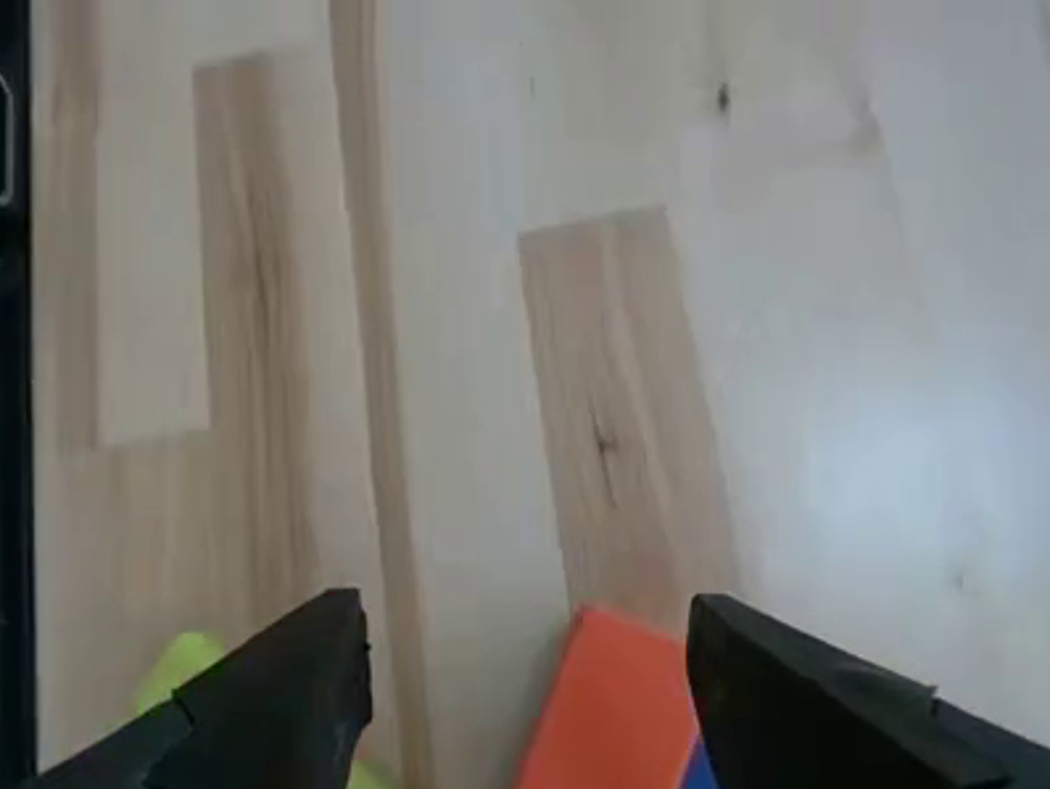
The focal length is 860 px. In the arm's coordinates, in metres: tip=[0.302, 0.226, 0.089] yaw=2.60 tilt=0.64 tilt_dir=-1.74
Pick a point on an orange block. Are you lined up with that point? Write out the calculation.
Orange block: at (592, 782)
Where the gripper would land if lowered vertically: (585, 643)
Offset right in the picture ≈ 0.000 m
Offset up in the picture ≈ -0.026 m
Picture right, in the arm's axes = (cos(yaw), sin(yaw)) = (cos(2.60), sin(2.60)) = (-0.857, 0.516)
Picture up, in the arm's axes = (-sin(yaw), cos(yaw)) = (-0.516, -0.857)
Move = offset right × picture right + offset up × picture up = 0.000 × (-0.857, 0.516) + (-0.026) × (-0.516, -0.857) = (0.013, 0.022) m
Goal = tip + move = (0.302, 0.226) + (0.013, 0.022) = (0.315, 0.248) m
Distance to move = √(0.013² + 0.022²) = 0.026 m
Lined up (within 0.02 m)? 0.026 ≥ 0.02, so no
